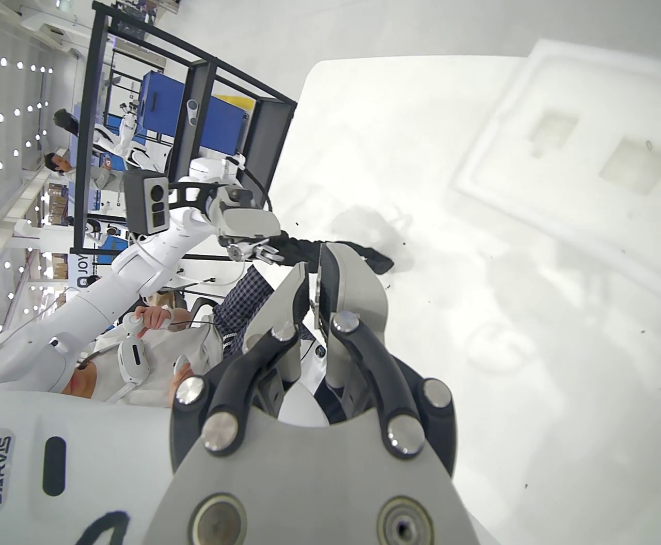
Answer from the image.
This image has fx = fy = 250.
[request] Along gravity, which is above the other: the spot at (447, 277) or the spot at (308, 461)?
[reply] The spot at (308, 461) is higher.
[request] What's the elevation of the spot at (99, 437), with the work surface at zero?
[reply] Its height is 39 centimetres.
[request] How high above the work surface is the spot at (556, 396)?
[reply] It's 0 centimetres up.
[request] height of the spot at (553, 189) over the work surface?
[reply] Its height is 3 centimetres.
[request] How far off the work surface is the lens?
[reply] It's 41 centimetres up.
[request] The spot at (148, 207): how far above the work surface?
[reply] Its height is 36 centimetres.
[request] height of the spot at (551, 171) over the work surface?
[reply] Its height is 3 centimetres.
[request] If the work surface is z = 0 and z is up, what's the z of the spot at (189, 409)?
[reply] It's 39 centimetres up.
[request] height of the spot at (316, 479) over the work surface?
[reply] Its height is 37 centimetres.
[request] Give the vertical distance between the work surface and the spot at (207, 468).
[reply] It's 39 centimetres up.
